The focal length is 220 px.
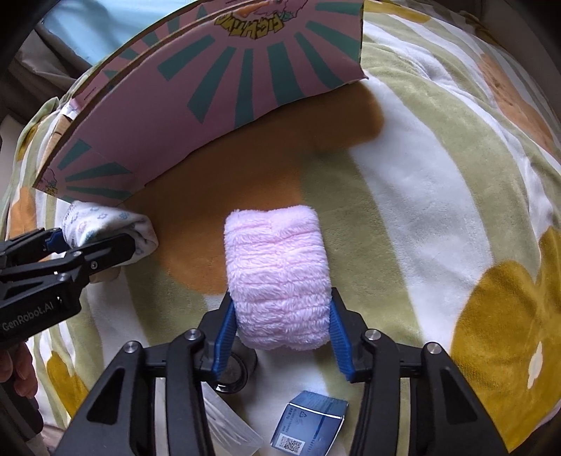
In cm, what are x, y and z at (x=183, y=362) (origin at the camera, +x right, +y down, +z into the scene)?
(-3.4, 4.2, 6.0)

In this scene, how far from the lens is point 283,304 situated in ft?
0.330

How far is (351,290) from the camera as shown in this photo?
0.126 m

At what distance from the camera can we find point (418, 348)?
0.069 m

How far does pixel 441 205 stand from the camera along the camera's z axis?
11.0 centimetres

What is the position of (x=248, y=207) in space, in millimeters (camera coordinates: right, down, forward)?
(-22, -22, 145)

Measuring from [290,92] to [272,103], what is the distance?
0.057ft

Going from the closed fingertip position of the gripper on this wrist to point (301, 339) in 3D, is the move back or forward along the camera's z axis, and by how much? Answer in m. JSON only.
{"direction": "back", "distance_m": 0.027}

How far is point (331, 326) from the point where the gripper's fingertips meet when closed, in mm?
41

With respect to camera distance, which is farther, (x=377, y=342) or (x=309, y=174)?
(x=309, y=174)

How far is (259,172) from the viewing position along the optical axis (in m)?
0.148

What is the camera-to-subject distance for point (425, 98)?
0.399ft

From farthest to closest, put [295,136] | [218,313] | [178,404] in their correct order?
[295,136]
[218,313]
[178,404]

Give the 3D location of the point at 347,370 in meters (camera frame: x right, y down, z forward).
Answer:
(0.025, 0.049, 0.067)

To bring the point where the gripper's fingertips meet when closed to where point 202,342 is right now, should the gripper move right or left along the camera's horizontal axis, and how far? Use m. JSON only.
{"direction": "left", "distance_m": 0.032}

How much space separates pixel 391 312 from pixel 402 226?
55 mm

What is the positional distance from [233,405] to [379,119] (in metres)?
0.244

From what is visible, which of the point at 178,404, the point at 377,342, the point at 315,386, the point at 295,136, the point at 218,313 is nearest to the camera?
the point at 178,404

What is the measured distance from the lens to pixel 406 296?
116 millimetres

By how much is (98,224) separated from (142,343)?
110mm

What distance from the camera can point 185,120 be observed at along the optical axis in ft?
0.438

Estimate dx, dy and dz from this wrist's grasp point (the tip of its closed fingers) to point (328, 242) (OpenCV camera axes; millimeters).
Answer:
(29, -35, 4)

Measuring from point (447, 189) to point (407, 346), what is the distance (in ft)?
0.336

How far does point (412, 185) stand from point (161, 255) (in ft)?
0.623

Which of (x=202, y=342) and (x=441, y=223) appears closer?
(x=202, y=342)

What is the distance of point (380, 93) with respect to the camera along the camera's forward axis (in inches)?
5.43
